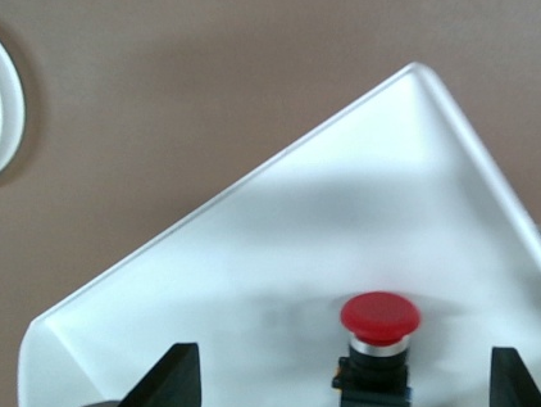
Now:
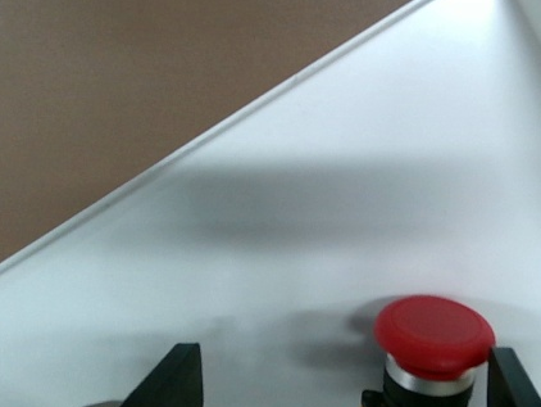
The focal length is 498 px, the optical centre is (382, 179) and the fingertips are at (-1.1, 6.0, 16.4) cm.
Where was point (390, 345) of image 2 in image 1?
[350, 325]
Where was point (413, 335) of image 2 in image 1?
[365, 318]
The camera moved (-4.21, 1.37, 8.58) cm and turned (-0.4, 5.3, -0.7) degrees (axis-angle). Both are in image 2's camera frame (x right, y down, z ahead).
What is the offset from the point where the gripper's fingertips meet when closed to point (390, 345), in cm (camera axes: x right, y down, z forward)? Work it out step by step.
Same point in image 1: (350, 325)
Lens distortion: small
Without the rotation = (350, 325) rotated by (0.4, -5.3, 0.7) degrees = (302, 322)
Shift in x = 302 − 390 = -88 px
Pixels from centre = 302 − 382 = -80 px
Depth = (focal length × move right − pixels from centre × move ahead) ÷ shift = (498 × (-4.21) − (-80) × 8.58) ÷ (-88) = (-2096.58 − (-686.4)) ÷ (-88) = -1410.18 ÷ (-88) = 16.0 cm
Right of the camera = (x − centre x) × depth ÷ focal length = (390 − 382) × 16.0 ÷ 498 = 0.3 cm
Down from the camera = (y − centre y) × depth ÷ focal length = (345 − 179) × 16.0 ÷ 498 = 5.3 cm
From the fingertips = (right, down, depth) − fingertips = (0.3, 5.3, 16.0) − (-1.1, 6.0, 16.4) = (1.4, -0.7, -0.4) cm
Between the fingers? yes
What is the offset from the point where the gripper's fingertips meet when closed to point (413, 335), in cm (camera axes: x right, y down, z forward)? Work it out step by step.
Same point in image 1: (365, 318)
Lens distortion: small
Without the rotation = (365, 318) rotated by (0.4, -5.3, 0.7) degrees = (317, 315)
Shift in x = 317 − 413 = -96 px
Pixels from centre = 317 − 382 = -65 px
Depth = (focal length × move right − pixels from centre × move ahead) ÷ shift = (498 × (-4.21) − (-65) × 8.58) ÷ (-96) = (-2096.58 − (-557.7)) ÷ (-96) = -1538.88 ÷ (-96) = 16.0 cm
Right of the camera = (x − centre x) × depth ÷ focal length = (413 − 382) × 16.0 ÷ 498 = 1.0 cm
Down from the camera = (y − centre y) × depth ÷ focal length = (335 − 179) × 16.0 ÷ 498 = 5.0 cm
From the fingertips = (right, down, depth) − fingertips = (1.0, 5.0, 16.0) − (-1.1, 6.0, 16.4) = (2.1, -1.0, -0.4) cm
Between the fingers? maybe
